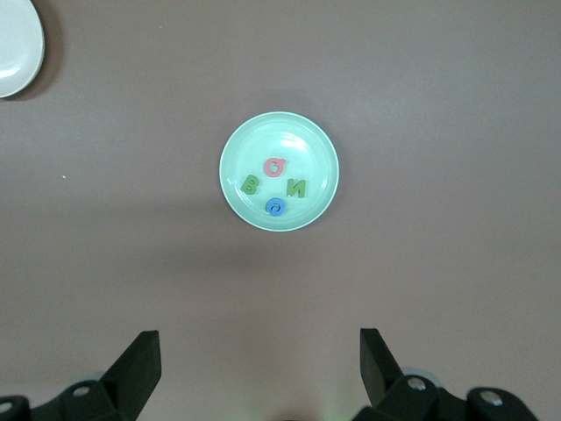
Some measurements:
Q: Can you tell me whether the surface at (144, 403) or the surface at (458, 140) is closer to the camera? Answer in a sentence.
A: In the depth comparison of the surface at (144, 403) and the surface at (458, 140), the closer one is the surface at (144, 403).
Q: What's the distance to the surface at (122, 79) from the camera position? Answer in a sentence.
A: The z-distance from the camera to the surface at (122, 79) is 571 mm.
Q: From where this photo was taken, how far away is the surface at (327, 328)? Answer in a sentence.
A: From the lens, the surface at (327, 328) is about 634 mm away.
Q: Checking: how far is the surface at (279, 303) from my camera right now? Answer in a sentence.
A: The surface at (279, 303) lies at roughly 630 mm from the camera.
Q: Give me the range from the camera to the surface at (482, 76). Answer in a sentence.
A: The depth of the surface at (482, 76) is 543 mm.
